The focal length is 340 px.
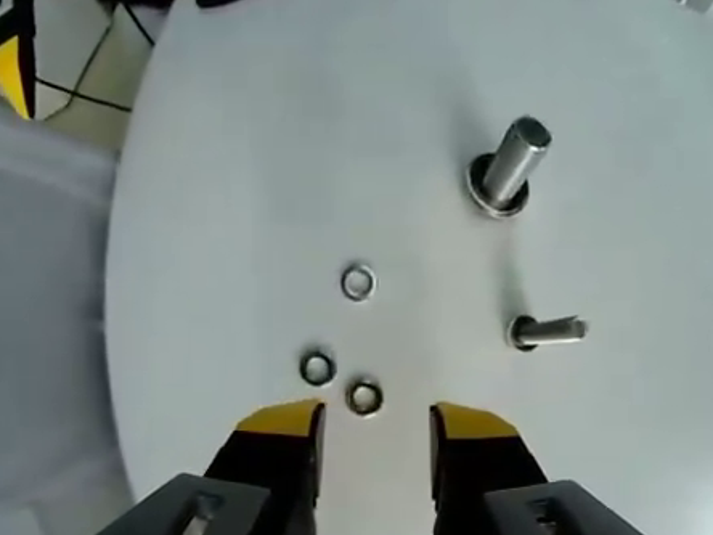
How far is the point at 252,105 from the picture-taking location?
215 millimetres

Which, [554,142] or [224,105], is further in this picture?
[224,105]

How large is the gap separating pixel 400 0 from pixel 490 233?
227 millimetres

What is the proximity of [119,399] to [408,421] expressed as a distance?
0.186 metres

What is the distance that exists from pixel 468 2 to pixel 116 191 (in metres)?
0.341

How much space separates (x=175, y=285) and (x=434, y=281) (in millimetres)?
153

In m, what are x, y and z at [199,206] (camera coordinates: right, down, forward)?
(-0.101, -0.039, 0.200)

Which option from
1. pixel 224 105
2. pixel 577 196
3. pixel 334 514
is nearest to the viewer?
pixel 334 514

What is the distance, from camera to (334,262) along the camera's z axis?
0.602 ft

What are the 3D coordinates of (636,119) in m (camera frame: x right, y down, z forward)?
(0.231, -0.120, 0.189)

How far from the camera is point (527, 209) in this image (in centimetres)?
18.1

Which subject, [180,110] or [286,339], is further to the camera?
[180,110]

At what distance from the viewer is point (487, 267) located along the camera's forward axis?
0.576ft

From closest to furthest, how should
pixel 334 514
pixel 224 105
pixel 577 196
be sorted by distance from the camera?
pixel 334 514
pixel 577 196
pixel 224 105

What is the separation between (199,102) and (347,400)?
235 mm

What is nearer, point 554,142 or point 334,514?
point 334,514

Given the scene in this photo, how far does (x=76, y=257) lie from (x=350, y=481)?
0.830 ft

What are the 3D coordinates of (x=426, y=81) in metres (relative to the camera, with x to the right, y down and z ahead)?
(0.048, -0.129, 0.207)

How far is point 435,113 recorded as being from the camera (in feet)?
0.658

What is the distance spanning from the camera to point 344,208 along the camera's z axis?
7.49 inches

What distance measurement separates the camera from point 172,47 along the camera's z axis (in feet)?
0.809

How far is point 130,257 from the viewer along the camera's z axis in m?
0.197

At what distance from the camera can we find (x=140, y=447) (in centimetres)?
16.7
